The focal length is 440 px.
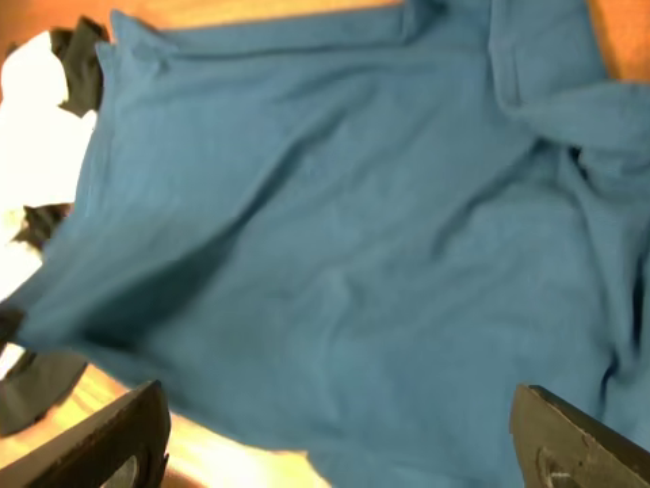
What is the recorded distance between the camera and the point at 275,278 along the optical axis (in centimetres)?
44.6

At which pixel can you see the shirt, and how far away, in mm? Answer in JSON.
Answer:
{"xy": [367, 231], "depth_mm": 404}

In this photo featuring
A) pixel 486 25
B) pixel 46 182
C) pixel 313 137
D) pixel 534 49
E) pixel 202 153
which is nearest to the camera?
pixel 534 49

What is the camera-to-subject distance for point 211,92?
52.1 cm

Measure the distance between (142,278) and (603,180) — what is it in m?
0.480

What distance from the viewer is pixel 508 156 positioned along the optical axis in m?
0.351

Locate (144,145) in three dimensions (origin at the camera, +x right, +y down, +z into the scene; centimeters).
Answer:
(-22.7, -12.4, 56.6)

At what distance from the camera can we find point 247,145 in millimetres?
485

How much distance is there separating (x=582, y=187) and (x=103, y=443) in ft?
1.140

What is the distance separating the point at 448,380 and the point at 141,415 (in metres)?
0.311

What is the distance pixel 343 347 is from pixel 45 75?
1.951 feet

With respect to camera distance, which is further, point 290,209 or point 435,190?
point 290,209

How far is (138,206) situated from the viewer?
0.557 meters

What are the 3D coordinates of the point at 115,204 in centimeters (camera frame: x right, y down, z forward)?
(-26.9, -5.1, 57.9)

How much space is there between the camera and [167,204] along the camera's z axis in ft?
1.748

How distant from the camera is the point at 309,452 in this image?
0.405 m

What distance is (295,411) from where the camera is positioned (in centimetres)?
41.6

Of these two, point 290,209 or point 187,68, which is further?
point 187,68
